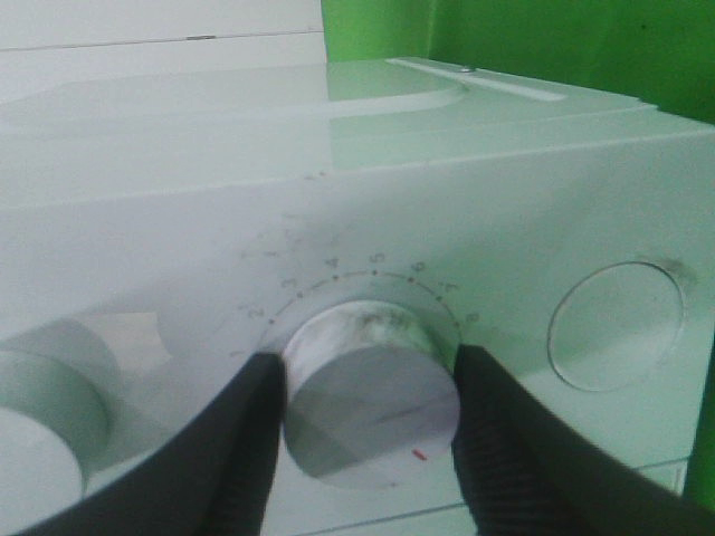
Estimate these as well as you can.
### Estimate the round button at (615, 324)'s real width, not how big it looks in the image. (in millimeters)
Probably around 35 millimeters.

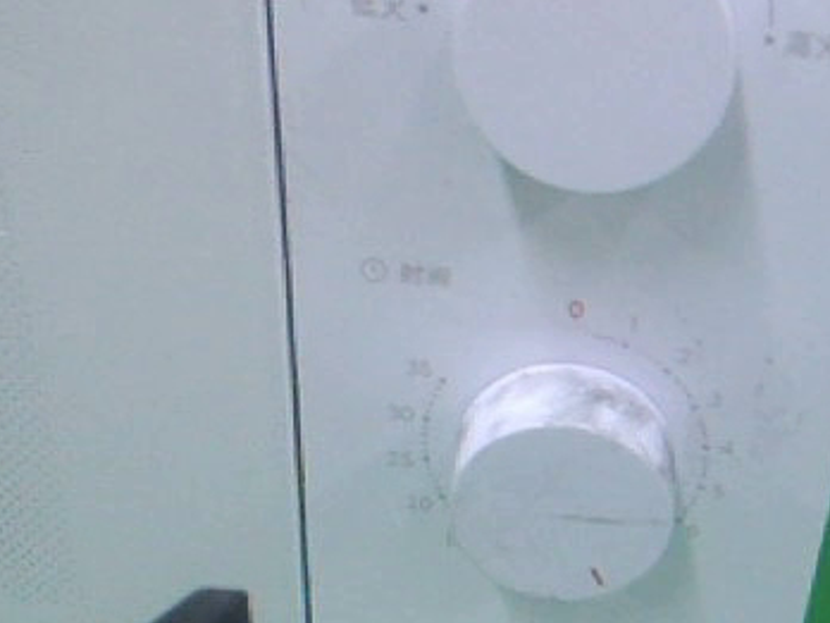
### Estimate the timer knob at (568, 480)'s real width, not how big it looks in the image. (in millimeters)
Probably around 35 millimeters.

